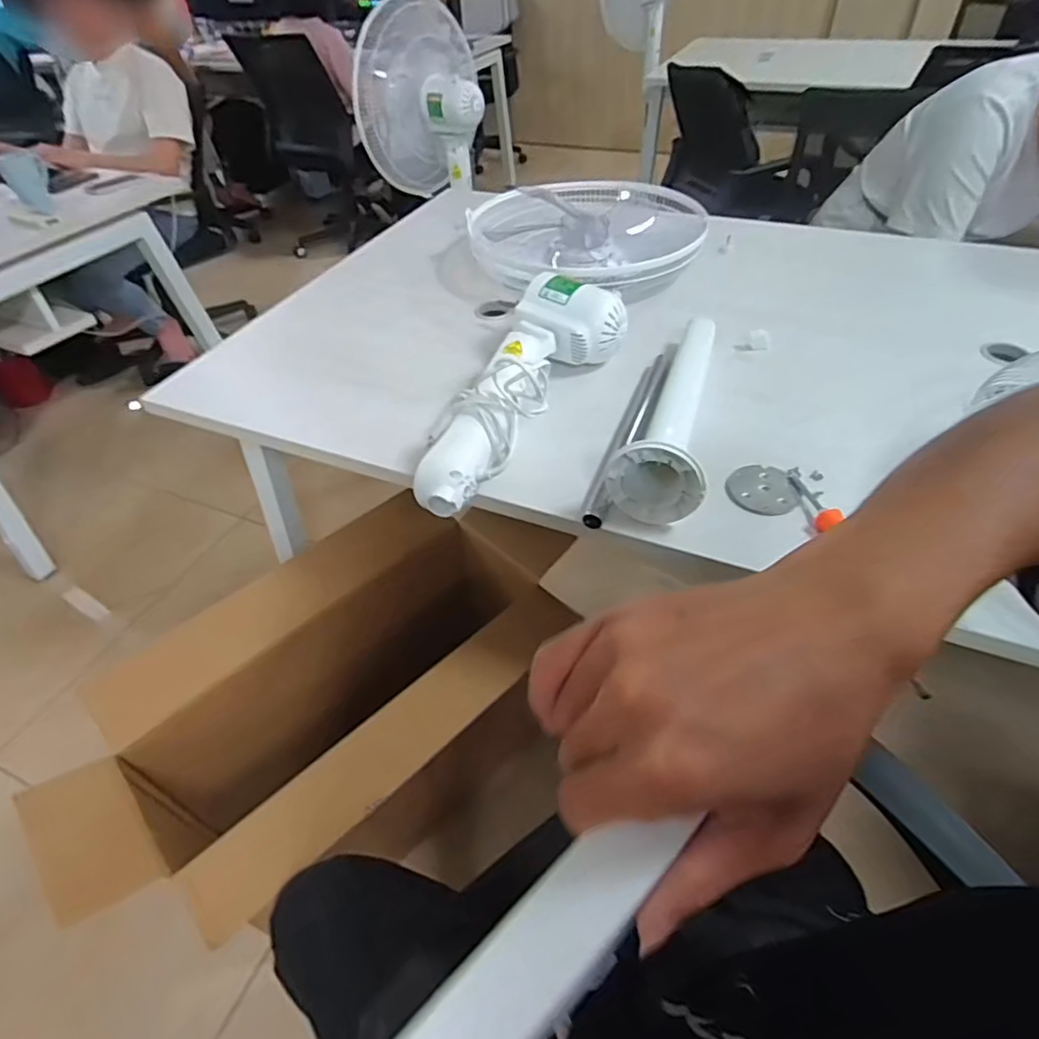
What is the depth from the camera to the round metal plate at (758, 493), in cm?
70.9
